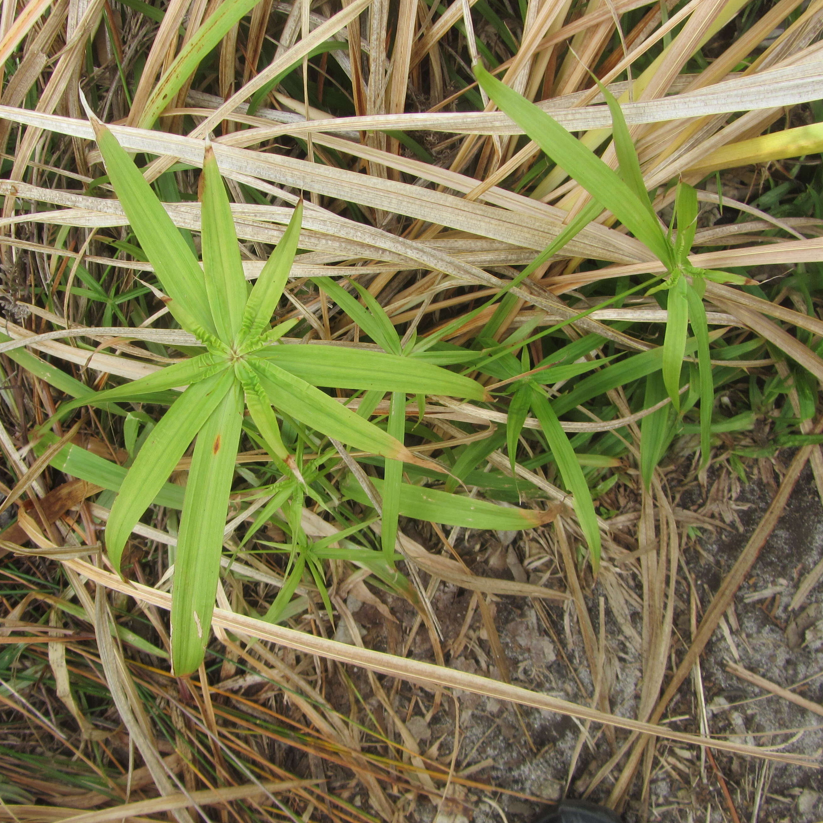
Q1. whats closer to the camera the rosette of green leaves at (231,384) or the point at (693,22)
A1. the rosette of green leaves at (231,384)

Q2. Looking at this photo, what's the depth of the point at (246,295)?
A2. 35.1 cm

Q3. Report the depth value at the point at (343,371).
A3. 35.4 cm

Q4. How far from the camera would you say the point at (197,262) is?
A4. 35.7 cm

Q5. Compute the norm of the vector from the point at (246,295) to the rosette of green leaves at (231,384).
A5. 4.2 cm

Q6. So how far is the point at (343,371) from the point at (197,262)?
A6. 8.6 cm

